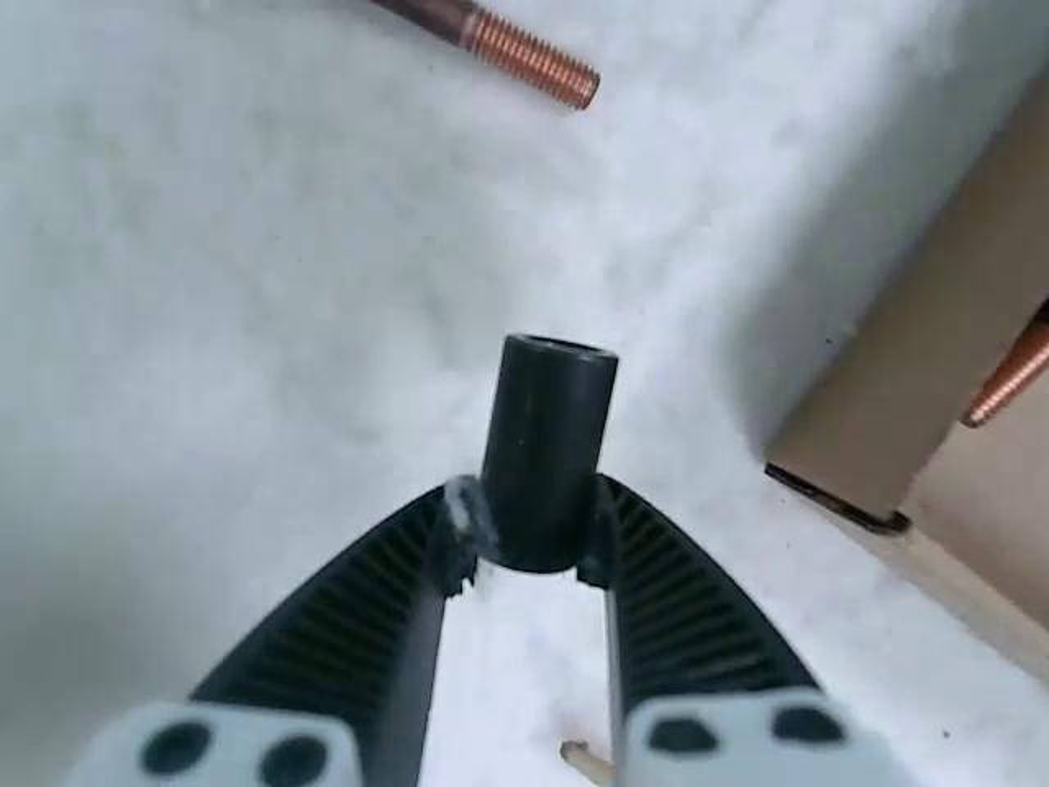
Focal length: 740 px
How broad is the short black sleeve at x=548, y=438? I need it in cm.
1.8 cm

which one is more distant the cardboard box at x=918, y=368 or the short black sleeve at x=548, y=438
the cardboard box

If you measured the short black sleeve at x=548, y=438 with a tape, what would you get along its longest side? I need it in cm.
3.8 cm

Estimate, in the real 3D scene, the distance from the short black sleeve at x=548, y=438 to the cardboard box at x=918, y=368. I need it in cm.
8.6 cm

